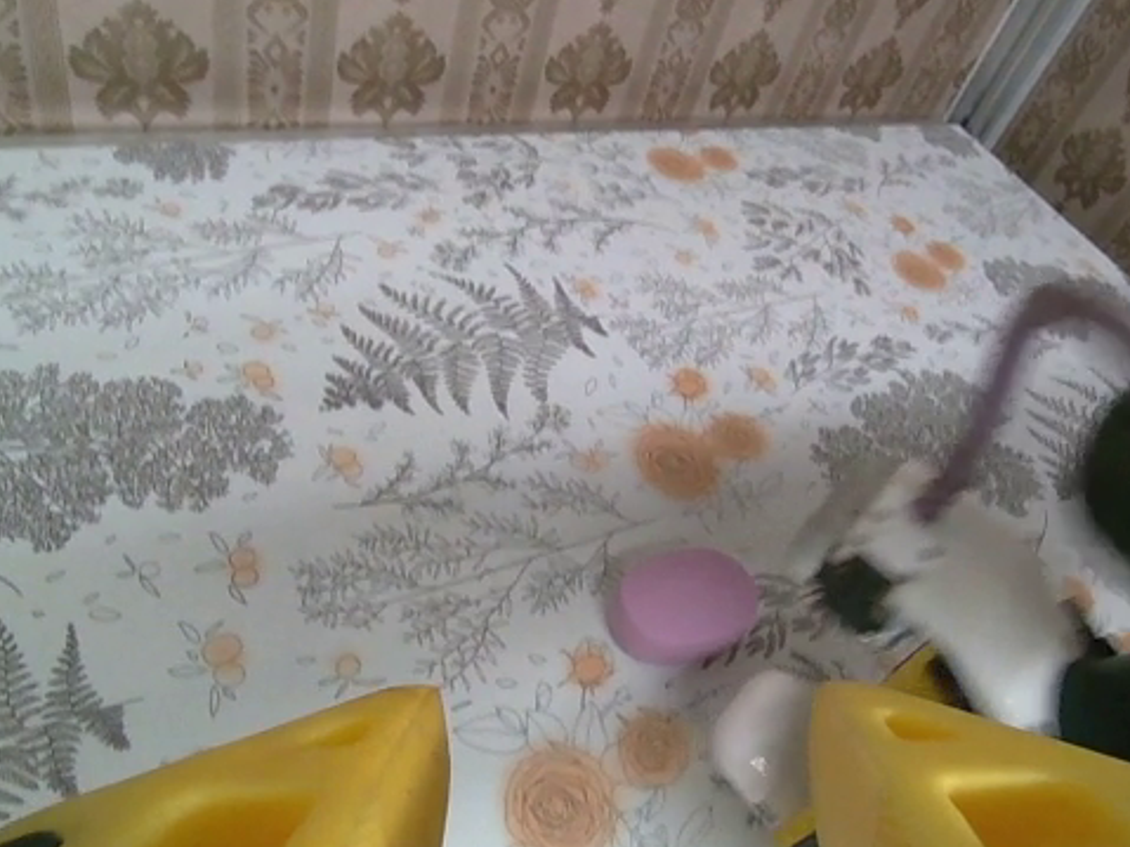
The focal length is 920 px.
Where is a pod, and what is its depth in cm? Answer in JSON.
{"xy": [680, 605], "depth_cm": 35.6}
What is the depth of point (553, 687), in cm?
34.4
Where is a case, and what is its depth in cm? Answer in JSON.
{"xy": [758, 730], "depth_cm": 29.7}
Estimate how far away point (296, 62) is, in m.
0.538
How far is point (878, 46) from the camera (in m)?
0.761
